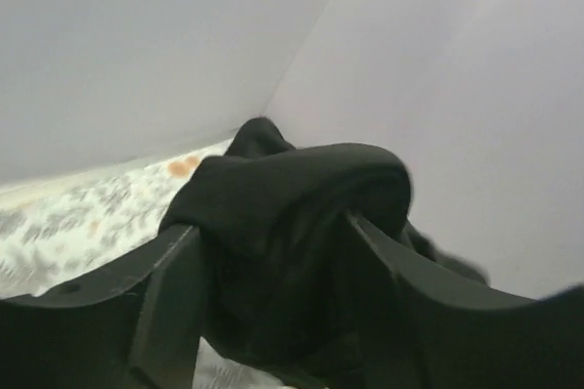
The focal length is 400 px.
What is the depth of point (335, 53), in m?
0.813
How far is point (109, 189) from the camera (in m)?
0.641
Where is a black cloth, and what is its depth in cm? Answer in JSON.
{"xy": [268, 201], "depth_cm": 12.4}
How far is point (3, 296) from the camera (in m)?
0.470
